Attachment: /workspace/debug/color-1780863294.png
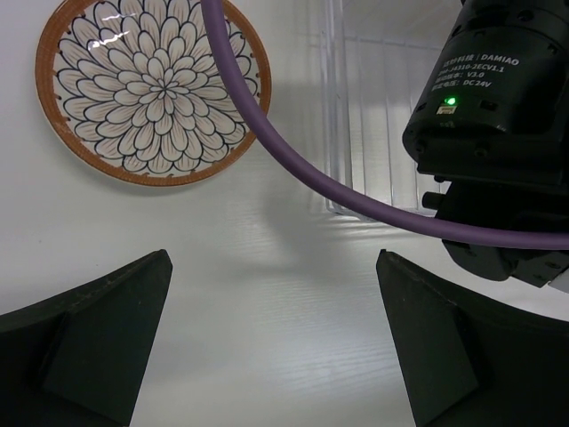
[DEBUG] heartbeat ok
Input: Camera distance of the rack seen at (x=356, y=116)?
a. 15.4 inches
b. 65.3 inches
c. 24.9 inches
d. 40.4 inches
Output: a
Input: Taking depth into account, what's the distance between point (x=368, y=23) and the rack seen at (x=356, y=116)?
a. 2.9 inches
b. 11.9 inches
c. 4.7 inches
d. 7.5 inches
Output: c
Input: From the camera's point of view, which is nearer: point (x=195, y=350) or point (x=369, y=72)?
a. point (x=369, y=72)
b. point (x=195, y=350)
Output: b
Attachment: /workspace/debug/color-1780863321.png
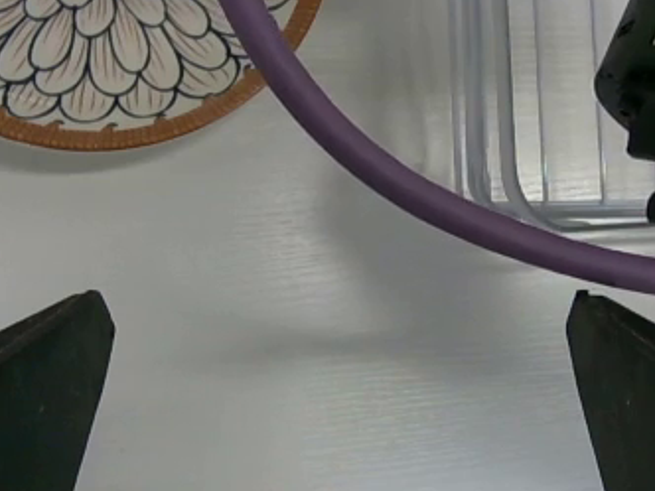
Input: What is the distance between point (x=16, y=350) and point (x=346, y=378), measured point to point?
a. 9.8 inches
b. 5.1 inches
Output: a
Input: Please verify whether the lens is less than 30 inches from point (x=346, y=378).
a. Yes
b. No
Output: a
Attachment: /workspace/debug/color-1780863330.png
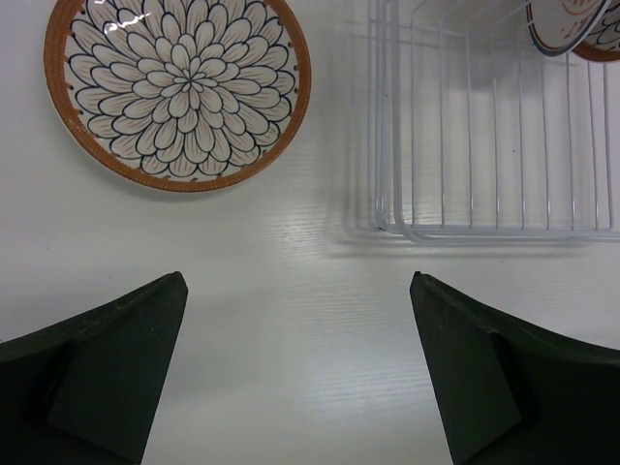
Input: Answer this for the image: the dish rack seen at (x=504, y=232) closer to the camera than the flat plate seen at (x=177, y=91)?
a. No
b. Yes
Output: a
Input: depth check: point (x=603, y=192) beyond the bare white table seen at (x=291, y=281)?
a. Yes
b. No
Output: a
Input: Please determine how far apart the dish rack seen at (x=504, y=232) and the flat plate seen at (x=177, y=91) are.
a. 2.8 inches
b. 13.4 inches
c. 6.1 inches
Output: b
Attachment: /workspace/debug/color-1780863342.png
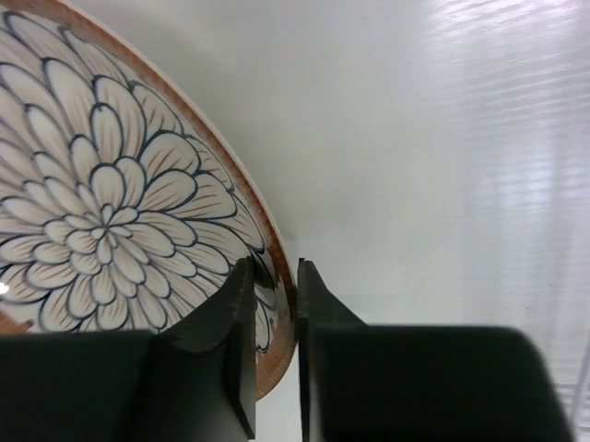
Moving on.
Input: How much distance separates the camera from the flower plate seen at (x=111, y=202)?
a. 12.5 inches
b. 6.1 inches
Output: b
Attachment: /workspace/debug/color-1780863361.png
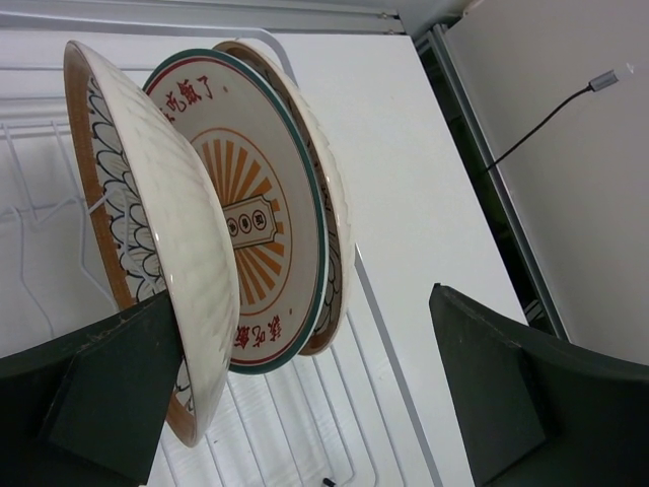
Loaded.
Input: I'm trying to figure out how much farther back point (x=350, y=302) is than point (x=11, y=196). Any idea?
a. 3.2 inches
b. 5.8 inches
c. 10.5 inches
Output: b
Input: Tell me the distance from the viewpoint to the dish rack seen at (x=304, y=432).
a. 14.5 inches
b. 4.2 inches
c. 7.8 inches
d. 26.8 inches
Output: a
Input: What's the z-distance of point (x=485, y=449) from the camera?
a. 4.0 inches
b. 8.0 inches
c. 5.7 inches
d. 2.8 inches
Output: a
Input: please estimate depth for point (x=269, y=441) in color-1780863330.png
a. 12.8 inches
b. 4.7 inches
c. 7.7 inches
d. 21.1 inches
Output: a
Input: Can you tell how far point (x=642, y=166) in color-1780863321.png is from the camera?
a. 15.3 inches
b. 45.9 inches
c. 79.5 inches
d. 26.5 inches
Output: a
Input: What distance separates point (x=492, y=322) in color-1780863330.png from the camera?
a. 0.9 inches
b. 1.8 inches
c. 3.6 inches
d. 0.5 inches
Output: c
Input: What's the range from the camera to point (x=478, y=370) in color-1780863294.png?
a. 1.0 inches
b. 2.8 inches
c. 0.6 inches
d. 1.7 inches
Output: b
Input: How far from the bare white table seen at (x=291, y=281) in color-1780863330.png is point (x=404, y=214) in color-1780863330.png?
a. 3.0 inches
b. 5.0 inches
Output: b
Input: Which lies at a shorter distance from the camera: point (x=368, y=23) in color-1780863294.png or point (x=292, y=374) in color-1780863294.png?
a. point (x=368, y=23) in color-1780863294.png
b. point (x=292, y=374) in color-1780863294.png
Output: b
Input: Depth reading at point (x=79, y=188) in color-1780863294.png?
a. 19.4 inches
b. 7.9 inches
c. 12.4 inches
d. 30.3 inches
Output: c
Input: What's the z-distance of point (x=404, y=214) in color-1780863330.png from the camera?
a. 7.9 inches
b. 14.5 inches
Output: b
